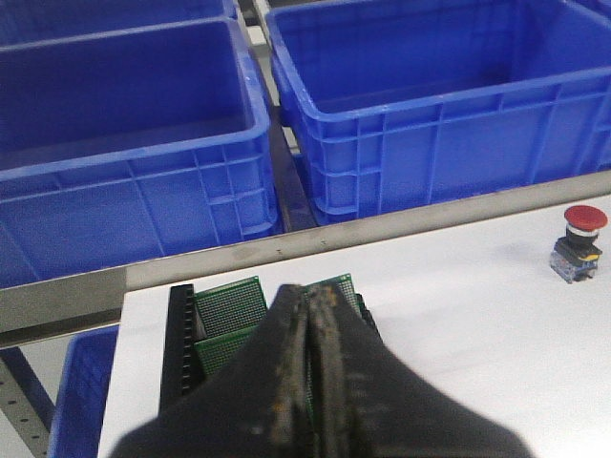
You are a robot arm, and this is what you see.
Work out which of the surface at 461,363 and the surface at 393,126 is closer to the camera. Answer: The surface at 461,363.
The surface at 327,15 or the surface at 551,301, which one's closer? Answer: The surface at 551,301.
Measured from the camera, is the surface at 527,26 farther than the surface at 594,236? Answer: Yes.
